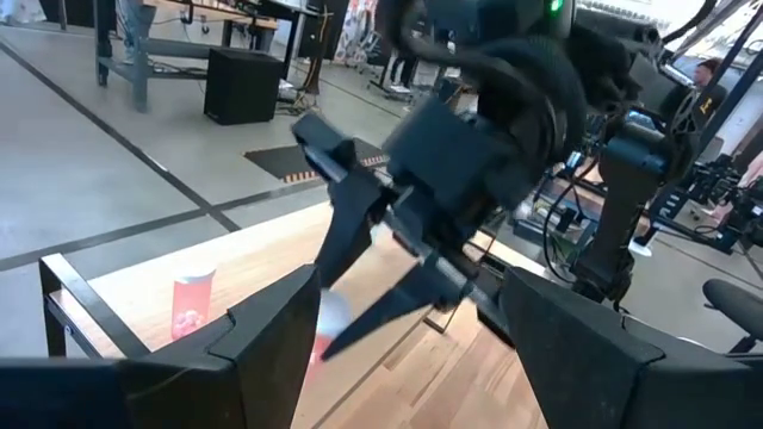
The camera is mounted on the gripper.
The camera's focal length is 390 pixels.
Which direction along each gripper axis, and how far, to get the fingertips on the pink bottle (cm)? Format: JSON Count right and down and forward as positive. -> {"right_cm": -13.9, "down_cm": 8.7, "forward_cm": 12.6}
